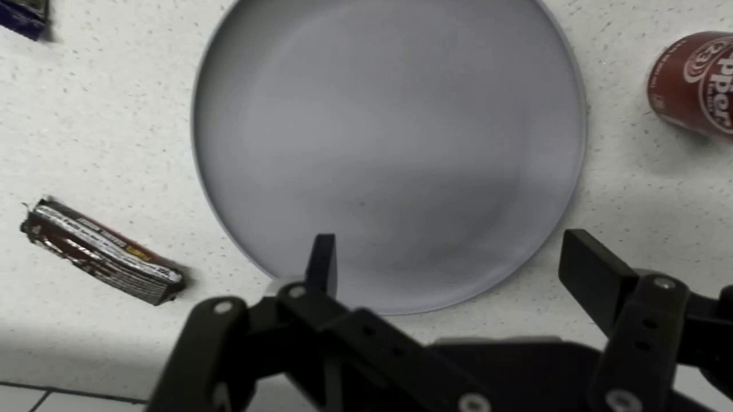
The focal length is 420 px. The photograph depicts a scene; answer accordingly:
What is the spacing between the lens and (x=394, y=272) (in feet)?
1.104

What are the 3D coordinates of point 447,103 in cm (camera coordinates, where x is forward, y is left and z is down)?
(28.4, -5.3, -7.0)

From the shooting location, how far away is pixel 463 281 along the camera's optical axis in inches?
13.20

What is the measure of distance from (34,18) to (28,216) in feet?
0.470

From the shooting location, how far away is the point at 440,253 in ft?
1.080

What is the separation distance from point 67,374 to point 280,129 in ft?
1.079

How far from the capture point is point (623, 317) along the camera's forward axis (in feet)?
0.313

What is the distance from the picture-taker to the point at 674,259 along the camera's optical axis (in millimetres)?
321

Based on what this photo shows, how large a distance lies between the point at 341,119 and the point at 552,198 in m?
0.162

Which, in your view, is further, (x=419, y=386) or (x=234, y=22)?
(x=234, y=22)

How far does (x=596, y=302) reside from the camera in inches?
5.38

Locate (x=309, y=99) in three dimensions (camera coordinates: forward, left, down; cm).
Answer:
(28.7, 4.1, -7.3)

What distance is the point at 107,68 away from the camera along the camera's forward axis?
0.939ft

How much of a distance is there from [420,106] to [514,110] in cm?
6.3

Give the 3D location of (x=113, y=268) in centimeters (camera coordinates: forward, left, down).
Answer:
(33.0, 20.1, 4.9)

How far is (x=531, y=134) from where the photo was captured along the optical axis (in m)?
0.288

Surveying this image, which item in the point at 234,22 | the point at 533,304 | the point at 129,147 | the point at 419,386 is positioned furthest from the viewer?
the point at 533,304

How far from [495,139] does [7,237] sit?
0.394 meters

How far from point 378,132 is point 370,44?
0.058 m

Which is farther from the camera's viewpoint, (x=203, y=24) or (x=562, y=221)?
(x=562, y=221)

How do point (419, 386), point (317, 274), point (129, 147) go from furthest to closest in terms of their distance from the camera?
point (129, 147), point (317, 274), point (419, 386)

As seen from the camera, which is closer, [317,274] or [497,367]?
[497,367]

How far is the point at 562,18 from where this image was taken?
26.1 centimetres
